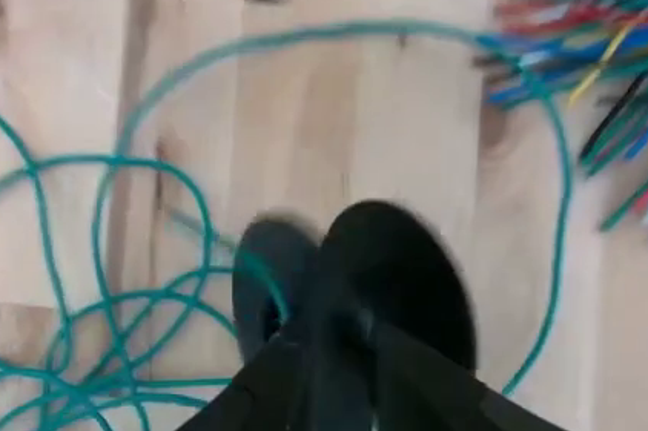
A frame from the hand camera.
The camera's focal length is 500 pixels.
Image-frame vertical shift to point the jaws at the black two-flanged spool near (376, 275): Up
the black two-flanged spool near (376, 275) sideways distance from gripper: 8mm right
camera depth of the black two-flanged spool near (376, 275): 112mm
